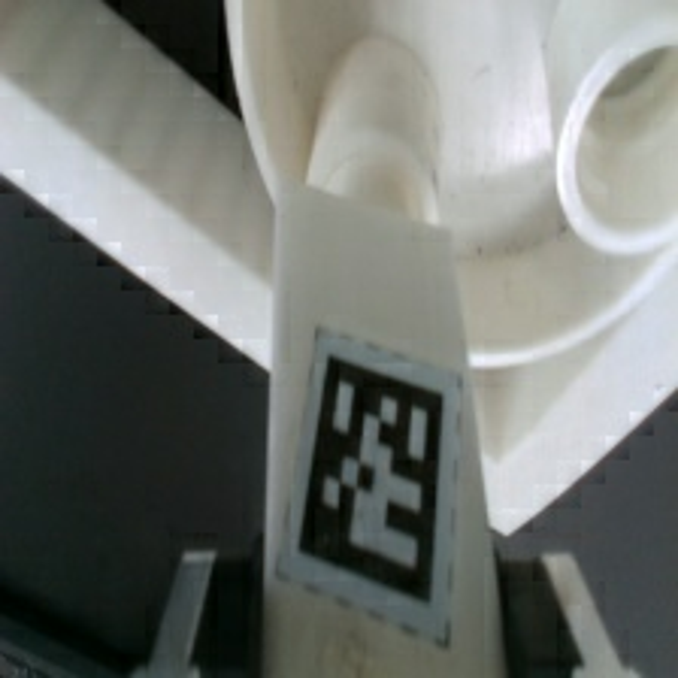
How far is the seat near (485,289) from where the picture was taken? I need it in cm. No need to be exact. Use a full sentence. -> Measured from the camera, the seat near (485,289) is 14 cm away.
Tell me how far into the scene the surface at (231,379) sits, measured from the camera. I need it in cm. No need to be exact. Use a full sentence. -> Measured from the camera, the surface at (231,379) is 20 cm away.
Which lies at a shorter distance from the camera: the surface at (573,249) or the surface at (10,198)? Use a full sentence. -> Measured from the camera, the closer of the surface at (573,249) and the surface at (10,198) is the surface at (573,249).
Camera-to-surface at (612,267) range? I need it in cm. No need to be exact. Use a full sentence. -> As far as I can tell, the surface at (612,267) is 11 cm from the camera.
